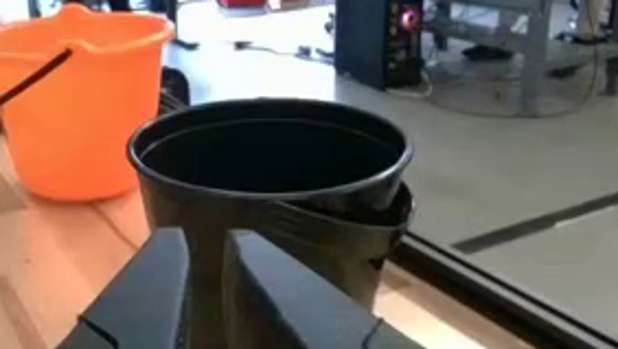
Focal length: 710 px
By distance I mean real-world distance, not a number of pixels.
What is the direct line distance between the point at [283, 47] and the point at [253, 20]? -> Just about 38.7 centimetres.
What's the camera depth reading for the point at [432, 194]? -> I'd estimate 252.7 centimetres.
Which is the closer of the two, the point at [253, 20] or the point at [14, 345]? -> That would be the point at [14, 345].
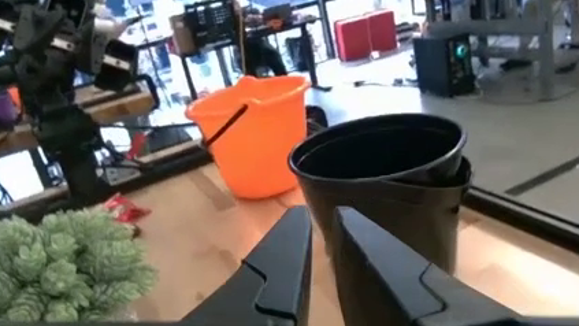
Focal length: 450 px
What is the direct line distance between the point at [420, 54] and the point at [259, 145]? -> Just about 263.6 centimetres.
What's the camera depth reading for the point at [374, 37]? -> I'd estimate 364.6 centimetres.
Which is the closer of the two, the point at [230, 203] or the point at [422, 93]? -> That would be the point at [230, 203].
